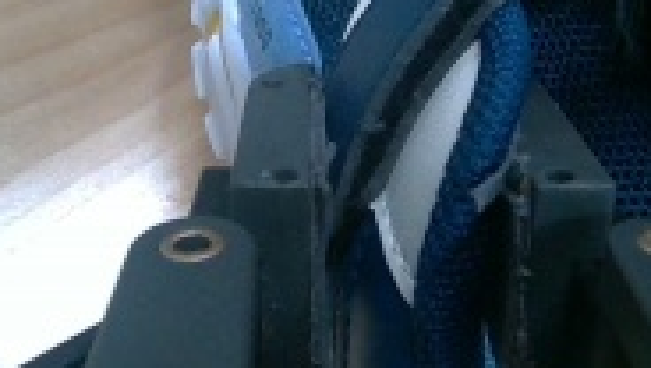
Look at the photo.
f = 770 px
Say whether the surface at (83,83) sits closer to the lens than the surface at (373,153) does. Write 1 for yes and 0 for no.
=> 0
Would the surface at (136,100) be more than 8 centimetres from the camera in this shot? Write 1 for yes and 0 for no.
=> 1
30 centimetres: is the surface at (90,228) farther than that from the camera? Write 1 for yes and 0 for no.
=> 0
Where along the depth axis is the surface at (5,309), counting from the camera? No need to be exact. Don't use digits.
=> Seventeen centimetres
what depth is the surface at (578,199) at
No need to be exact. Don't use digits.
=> Eight centimetres
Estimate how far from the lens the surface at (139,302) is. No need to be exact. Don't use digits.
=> Seven centimetres
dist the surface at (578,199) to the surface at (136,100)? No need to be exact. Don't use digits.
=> Fourteen centimetres
